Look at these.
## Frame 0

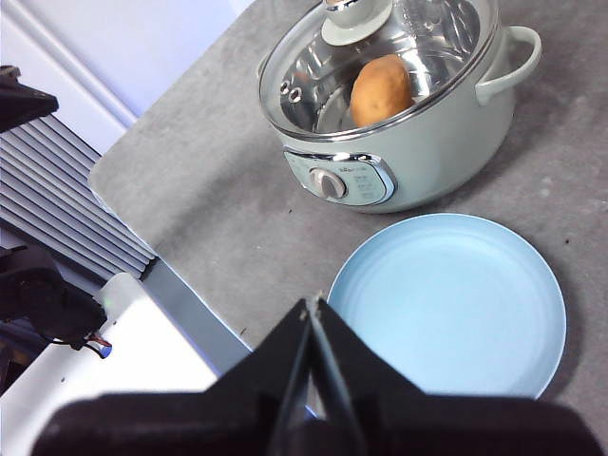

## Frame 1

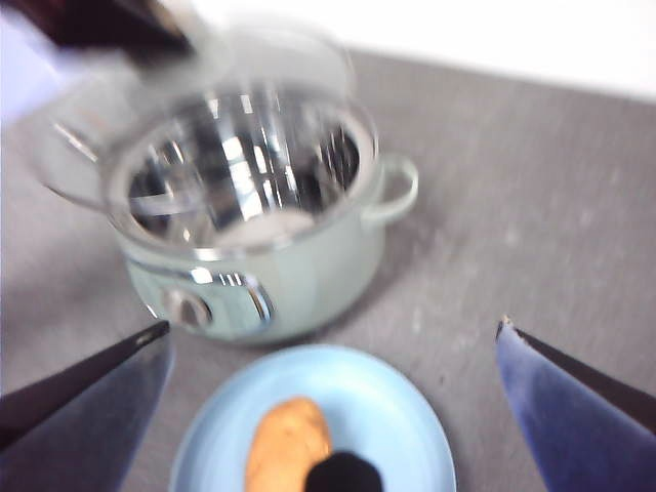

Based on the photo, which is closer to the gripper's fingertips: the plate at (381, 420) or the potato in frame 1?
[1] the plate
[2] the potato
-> [2]
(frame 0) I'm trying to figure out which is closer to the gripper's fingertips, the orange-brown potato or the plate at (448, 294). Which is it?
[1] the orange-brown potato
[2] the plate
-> [2]
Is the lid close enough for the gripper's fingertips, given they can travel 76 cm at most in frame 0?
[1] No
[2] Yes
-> [2]
